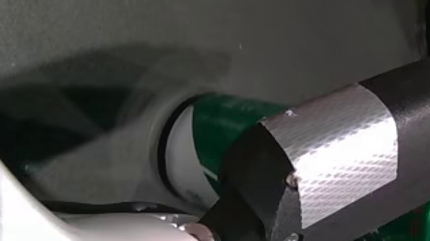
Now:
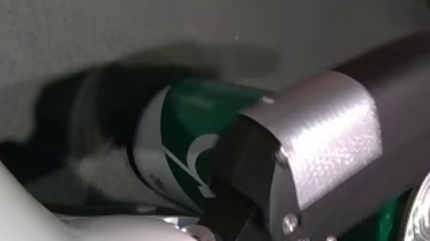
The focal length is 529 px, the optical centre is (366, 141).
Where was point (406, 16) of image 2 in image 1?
out of view
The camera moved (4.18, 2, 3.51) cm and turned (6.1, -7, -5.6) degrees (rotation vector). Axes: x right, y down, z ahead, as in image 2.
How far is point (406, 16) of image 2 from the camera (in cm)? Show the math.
Same point in image 1: out of view, so can't triangulate
Estimated depth ~ 33.3 cm
